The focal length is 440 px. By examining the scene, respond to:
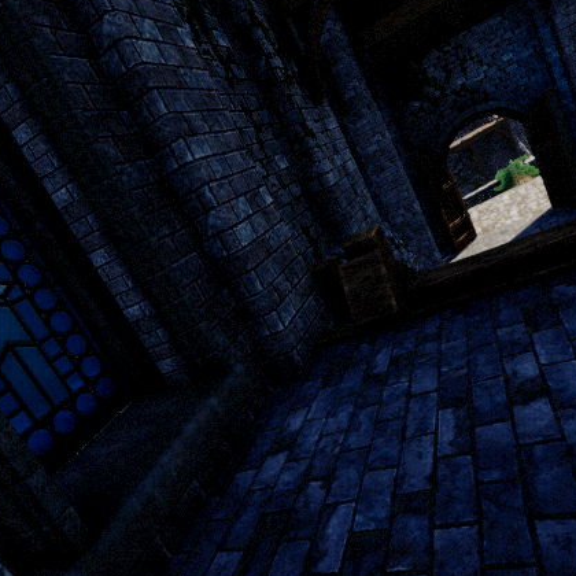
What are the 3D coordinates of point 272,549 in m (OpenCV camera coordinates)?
(-0.07, 1.22, 2.07)

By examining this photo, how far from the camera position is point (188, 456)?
2.29 meters

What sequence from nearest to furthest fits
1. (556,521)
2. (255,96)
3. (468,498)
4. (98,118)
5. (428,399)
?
(556,521) → (468,498) → (428,399) → (98,118) → (255,96)

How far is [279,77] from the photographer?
569 centimetres

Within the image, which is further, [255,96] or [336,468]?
[255,96]

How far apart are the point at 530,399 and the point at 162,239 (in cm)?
249

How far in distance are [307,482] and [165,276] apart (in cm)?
144

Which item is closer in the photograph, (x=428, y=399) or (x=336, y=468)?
(x=336, y=468)

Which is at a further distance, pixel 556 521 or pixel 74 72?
pixel 74 72

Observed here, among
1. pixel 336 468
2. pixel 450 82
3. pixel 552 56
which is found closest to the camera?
pixel 336 468

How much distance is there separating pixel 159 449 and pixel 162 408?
17.9 inches

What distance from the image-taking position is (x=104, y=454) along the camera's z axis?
242 centimetres

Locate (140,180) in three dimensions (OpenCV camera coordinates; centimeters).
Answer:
(-104, -77, 317)

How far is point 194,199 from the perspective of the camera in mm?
3408

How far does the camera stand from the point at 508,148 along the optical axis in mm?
35725

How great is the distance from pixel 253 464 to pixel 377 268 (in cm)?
168

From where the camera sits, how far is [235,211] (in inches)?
140

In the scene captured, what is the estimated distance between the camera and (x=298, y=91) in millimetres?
6119

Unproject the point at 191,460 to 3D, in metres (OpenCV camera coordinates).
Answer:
(-0.49, 0.89, 2.30)

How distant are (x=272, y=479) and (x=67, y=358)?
56.6 inches

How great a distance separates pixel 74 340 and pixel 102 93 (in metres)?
1.72

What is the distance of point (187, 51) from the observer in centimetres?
377

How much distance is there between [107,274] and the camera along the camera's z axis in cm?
275
